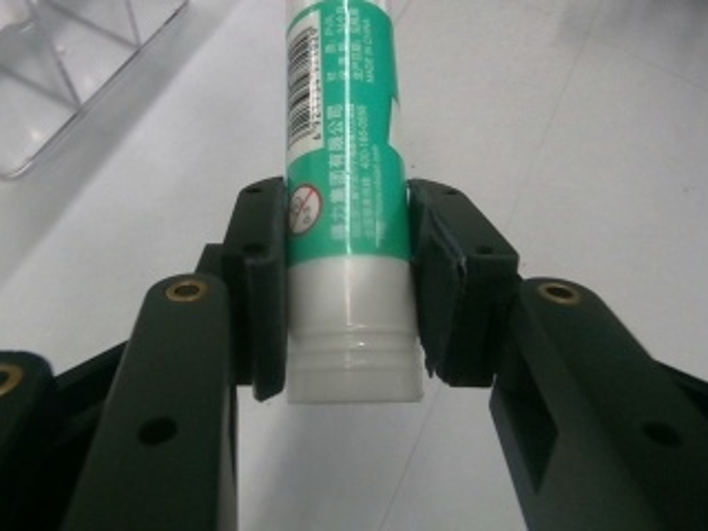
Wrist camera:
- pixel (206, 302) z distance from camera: 7.4 centimeters
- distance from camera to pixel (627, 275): 21.4 centimeters
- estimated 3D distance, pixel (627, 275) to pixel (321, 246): 17.2 centimeters
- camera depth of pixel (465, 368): 8.7 centimeters
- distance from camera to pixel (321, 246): 9.5 centimeters
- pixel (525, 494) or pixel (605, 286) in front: pixel (525, 494)
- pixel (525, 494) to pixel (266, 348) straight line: 4.7 centimeters
